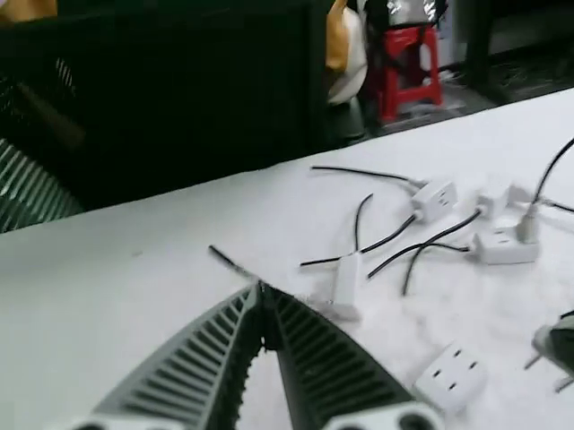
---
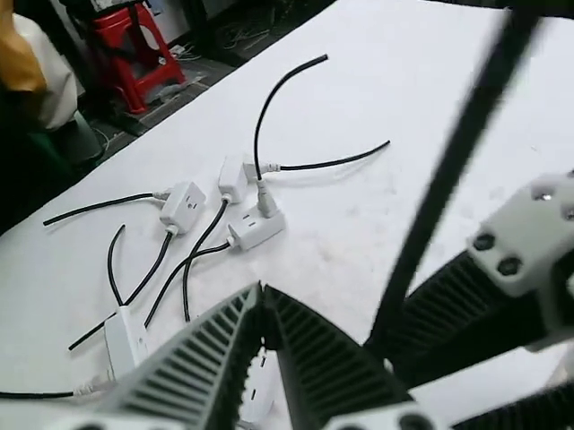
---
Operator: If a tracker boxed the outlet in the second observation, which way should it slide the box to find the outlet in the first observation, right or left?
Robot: right
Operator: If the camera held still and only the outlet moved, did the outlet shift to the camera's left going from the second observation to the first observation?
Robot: no
